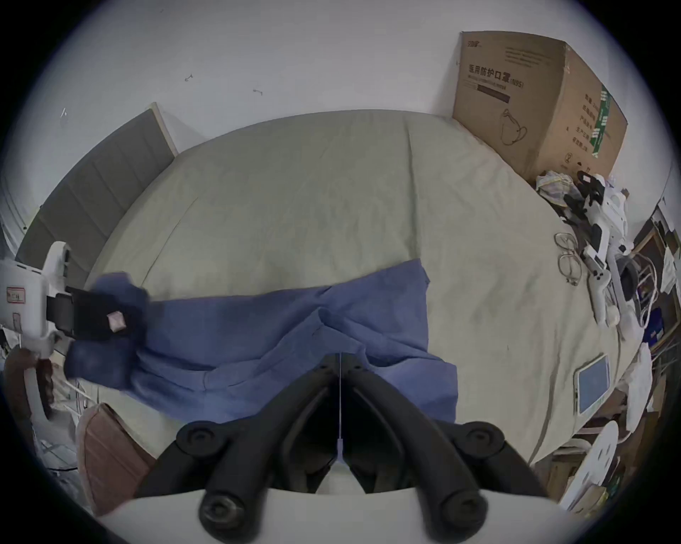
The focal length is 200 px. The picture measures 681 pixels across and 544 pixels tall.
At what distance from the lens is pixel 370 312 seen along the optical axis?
204 mm

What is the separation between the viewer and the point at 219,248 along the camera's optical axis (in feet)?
0.960

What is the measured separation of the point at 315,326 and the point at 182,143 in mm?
1293

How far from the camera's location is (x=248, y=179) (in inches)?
15.93

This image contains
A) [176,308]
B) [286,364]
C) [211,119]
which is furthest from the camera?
[211,119]

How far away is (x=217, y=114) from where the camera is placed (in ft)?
2.190

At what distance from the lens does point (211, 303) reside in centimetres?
22.9

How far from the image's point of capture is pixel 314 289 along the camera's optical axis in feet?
0.763

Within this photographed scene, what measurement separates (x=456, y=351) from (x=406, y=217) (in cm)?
20.4

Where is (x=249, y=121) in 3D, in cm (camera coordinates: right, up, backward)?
(-44.2, 73.9, -73.6)

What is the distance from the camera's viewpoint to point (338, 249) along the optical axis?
0.882 ft

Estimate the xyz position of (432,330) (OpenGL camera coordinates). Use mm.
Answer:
(101, -64, -200)

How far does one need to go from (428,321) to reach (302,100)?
996 millimetres

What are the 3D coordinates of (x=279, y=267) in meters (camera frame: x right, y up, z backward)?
(-0.082, 0.007, -0.261)

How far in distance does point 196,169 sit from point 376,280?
0.716m

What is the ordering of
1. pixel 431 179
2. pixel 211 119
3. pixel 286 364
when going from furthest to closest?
pixel 211 119 → pixel 431 179 → pixel 286 364

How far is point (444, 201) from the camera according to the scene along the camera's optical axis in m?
0.314

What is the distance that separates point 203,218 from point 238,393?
0.345m

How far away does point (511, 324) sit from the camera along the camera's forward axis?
190 mm

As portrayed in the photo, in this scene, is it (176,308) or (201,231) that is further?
(201,231)

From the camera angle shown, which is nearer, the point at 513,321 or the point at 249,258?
the point at 513,321

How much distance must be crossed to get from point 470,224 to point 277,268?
12.16 inches

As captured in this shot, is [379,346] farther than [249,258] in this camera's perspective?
No
